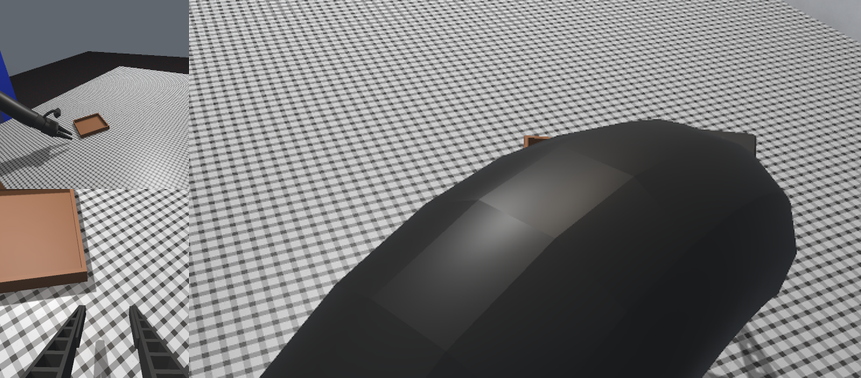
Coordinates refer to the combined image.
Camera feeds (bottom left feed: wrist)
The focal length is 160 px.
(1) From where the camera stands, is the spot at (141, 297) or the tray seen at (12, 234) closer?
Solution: spot at (141, 297)
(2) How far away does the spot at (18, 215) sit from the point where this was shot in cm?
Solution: 21.9
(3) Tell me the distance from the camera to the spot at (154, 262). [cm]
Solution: 19.6
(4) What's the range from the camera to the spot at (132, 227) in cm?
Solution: 22.0
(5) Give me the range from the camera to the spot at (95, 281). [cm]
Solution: 18.3
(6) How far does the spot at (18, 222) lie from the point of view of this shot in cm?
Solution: 21.4
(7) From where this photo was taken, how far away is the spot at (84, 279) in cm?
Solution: 17.7
